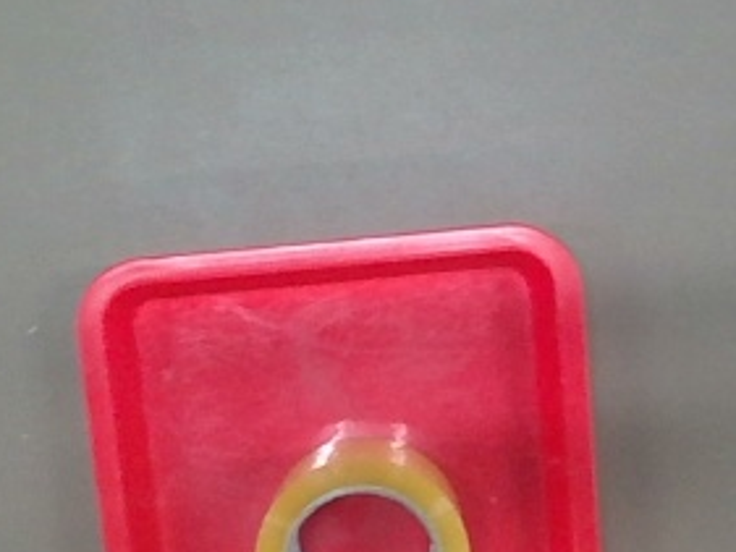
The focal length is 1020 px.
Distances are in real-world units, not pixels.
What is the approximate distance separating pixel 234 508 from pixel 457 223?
202mm

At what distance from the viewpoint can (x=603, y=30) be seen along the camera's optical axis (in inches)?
21.41

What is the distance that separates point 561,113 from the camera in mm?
547

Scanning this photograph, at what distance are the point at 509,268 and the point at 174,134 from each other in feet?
0.639

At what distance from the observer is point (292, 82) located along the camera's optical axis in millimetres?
550

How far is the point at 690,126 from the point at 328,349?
0.230m

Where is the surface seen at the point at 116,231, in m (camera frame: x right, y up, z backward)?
(-0.137, 0.024, -0.558)

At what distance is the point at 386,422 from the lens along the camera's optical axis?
0.561 metres

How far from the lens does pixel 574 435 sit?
1.746ft

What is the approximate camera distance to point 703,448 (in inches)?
21.97

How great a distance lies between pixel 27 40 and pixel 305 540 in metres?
0.313

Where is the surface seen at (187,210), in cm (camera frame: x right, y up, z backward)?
(-9.8, 3.5, -55.6)

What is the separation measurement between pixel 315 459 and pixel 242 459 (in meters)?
0.048

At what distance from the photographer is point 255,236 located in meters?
0.556

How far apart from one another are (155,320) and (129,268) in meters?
0.040

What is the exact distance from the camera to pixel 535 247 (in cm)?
52.6

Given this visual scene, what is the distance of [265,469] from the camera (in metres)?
0.565

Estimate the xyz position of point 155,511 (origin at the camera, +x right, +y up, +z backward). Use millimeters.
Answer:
(-119, -133, -567)
